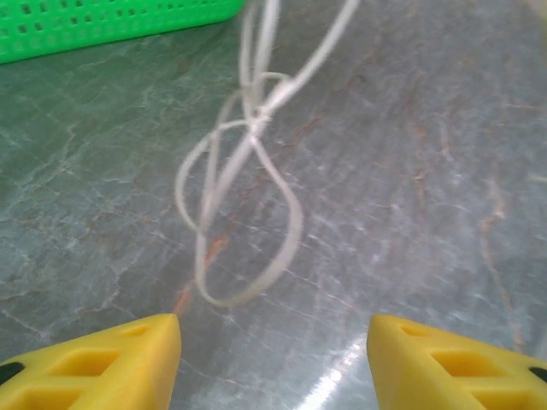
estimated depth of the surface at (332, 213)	0.210 m
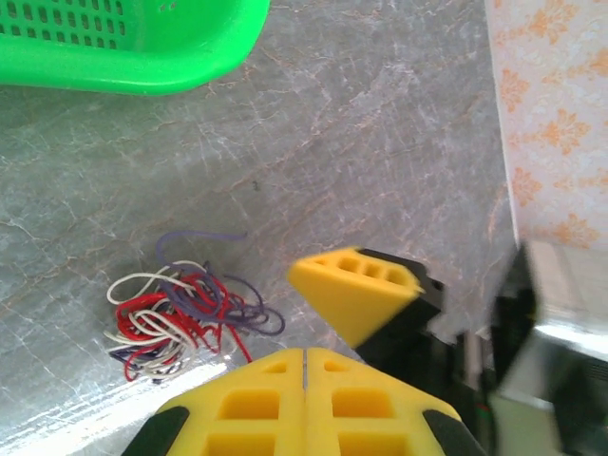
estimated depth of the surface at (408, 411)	0.063 m
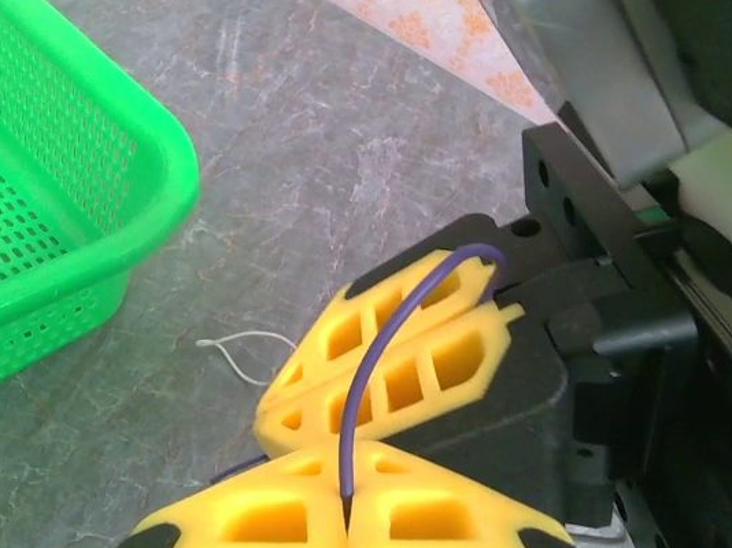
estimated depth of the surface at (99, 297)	0.236 m
